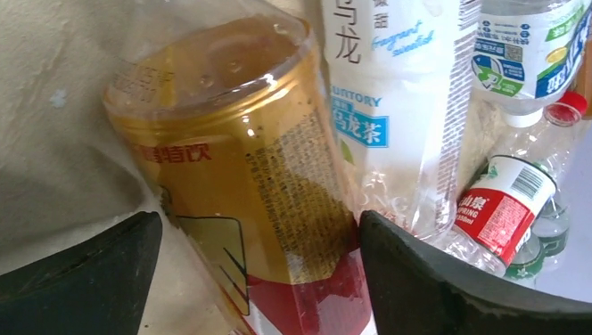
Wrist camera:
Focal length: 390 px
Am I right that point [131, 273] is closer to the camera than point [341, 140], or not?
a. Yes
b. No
a. Yes
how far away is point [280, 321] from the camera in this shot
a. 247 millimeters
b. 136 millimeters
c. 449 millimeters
b. 136 millimeters
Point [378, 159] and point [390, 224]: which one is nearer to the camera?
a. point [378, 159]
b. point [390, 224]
b. point [390, 224]
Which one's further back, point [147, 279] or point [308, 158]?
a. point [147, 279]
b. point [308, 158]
a. point [147, 279]
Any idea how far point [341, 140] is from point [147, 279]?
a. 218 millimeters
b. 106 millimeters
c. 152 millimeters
b. 106 millimeters
